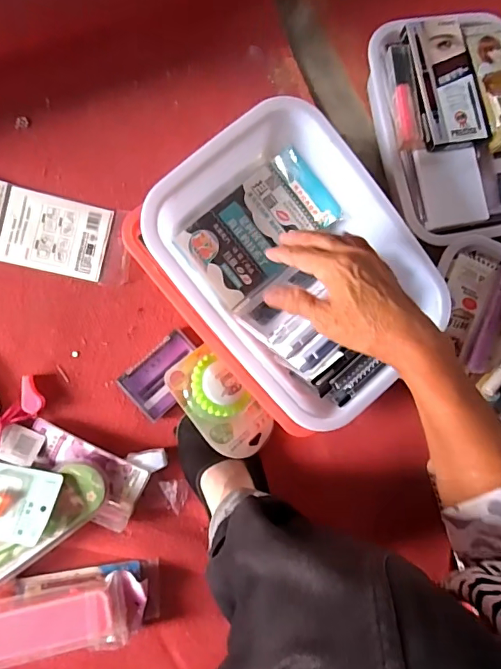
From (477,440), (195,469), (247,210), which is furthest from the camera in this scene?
(195,469)

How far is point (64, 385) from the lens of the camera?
1.792 ft

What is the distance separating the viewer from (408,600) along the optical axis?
19.3 cm

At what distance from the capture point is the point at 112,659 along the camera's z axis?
0.538 meters

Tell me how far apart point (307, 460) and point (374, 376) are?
0.200m

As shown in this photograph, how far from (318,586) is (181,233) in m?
0.355

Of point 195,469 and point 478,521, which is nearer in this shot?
point 478,521

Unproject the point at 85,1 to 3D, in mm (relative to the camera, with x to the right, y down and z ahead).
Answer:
(-190, -382, 514)

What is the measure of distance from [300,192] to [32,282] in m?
0.340

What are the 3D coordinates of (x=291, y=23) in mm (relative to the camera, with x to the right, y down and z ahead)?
(57, -434, 624)

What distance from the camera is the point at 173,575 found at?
0.552m

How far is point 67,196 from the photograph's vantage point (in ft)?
1.851

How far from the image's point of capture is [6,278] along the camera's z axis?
544mm

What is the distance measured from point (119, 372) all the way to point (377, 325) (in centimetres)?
35.5

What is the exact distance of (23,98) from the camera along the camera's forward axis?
0.538 meters

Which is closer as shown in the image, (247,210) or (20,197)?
(247,210)

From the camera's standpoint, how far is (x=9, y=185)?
547 mm

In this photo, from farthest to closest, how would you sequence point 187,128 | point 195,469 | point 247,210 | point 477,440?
point 187,128
point 195,469
point 247,210
point 477,440

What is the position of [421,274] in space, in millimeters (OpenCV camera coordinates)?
(179, -63, 467)

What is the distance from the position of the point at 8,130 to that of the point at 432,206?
0.537 metres

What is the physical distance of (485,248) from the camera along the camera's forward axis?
56.4 centimetres

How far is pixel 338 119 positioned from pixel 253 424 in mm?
438
